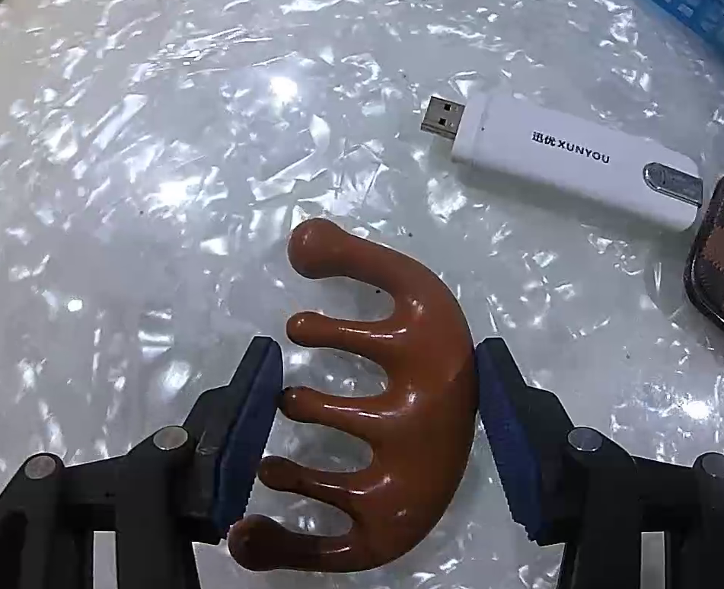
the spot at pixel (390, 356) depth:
11.9 cm
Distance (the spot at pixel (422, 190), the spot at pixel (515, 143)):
3.3 cm
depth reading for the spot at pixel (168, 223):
14.8 cm
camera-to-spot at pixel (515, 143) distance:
13.2 cm
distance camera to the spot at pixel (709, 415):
12.2 cm
